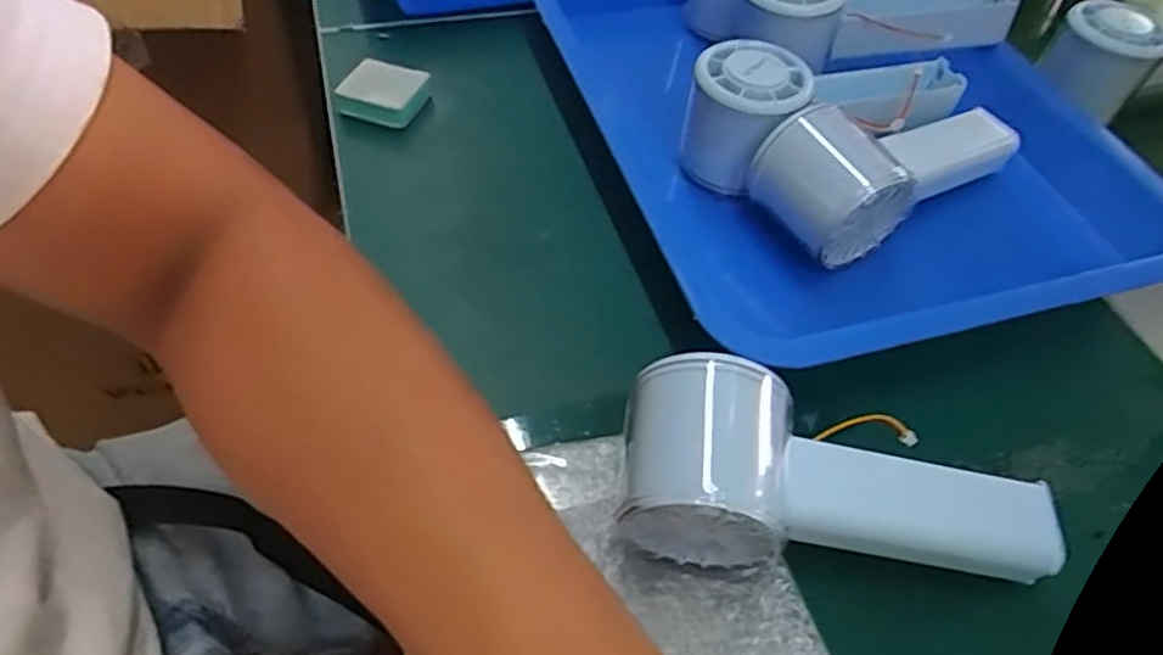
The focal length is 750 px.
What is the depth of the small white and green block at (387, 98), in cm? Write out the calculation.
Endpoints: (338, 84), (424, 105)
Real size ≈ 5.0 cm
Size in pixels = √((424 - 338)² + (105 - 84)²) = 89 px
Depth = focal length · real size / size in pixels = 750 · 5.0 / 89 = 42.1 cm
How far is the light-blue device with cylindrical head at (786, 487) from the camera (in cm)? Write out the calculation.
Endpoints: (622, 476), (1053, 501)
Real size ≈ 15.2 cm
Size in pixels = √((1053 - 622)² + (501 - 476)²) = 432 px
Depth = focal length · real size / size in pixels = 750 · 15.2 / 432 = 26.4 cm
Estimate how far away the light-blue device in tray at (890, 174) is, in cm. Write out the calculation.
Endpoints: (791, 235), (988, 111)
Real size ≈ 11.8 cm
Size in pixels = √((988 - 791)² + (235 - 111)²) = 233 px
Depth = focal length · real size / size in pixels = 750 · 11.8 / 233 = 38.0 cm
